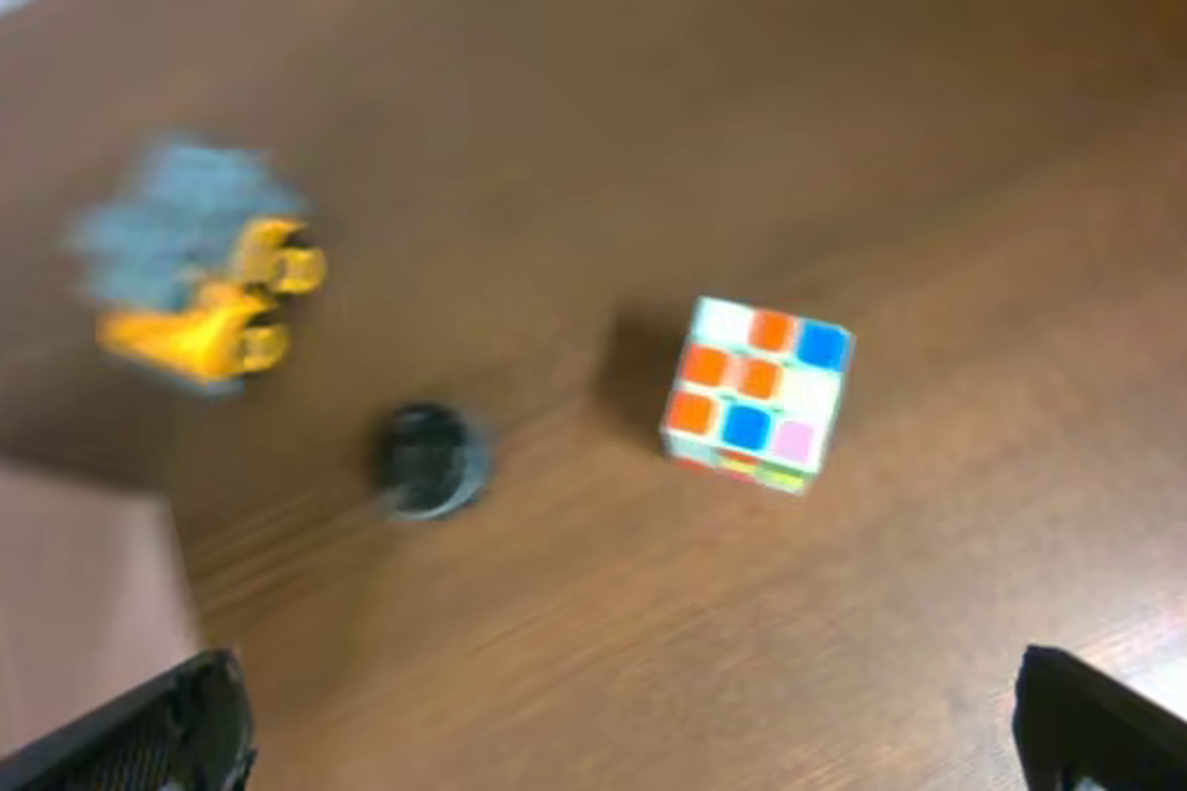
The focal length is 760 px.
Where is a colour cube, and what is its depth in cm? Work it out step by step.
Pixel: (759, 385)
Endpoints: (677, 369), (834, 415)
Size in the image = √((834 − 677)² + (415 − 369)²) = 164 px
Physical size ≈ 5.9 cm
Depth = focal length × physical size / size in the image = 760 × 5.9 / 164 = 27.3 cm
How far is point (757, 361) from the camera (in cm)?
27.9
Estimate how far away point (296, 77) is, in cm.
41.6
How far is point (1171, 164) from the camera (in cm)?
33.5
